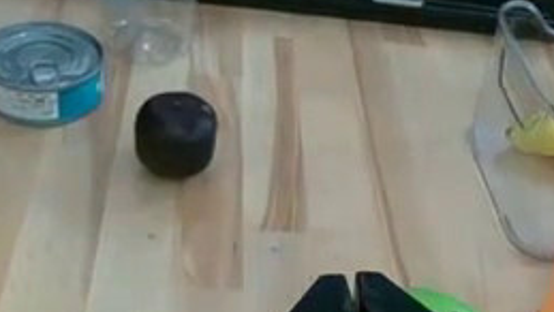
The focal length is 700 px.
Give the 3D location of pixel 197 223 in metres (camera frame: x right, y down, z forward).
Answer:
(-0.050, 0.043, 0.441)

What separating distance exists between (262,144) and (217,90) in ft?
0.231

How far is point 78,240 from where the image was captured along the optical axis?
417 millimetres

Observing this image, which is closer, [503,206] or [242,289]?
[242,289]

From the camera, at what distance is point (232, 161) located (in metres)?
0.491

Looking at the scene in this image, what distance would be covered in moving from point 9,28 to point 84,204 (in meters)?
0.162

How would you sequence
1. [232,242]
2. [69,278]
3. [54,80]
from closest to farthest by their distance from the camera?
1. [69,278]
2. [232,242]
3. [54,80]

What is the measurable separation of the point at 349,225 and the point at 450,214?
7.6 cm

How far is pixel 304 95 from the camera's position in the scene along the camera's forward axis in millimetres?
564

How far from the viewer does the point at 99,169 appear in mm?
466

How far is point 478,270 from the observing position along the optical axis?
443mm

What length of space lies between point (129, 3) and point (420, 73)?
25.2cm

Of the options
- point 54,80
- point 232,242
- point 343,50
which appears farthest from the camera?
point 343,50

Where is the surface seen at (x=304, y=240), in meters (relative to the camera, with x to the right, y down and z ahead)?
(0.018, 0.054, 0.442)

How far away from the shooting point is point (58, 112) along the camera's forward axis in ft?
1.593

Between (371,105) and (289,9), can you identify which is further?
(289,9)

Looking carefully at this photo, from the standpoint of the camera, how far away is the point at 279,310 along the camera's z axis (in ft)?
1.306

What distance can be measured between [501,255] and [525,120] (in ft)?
0.344

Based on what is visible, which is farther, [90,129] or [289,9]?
[289,9]

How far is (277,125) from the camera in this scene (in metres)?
0.530

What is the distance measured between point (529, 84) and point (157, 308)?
0.281 meters

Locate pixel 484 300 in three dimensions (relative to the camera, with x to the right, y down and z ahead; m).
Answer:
(0.129, 0.090, 0.425)

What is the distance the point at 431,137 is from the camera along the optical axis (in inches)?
21.46
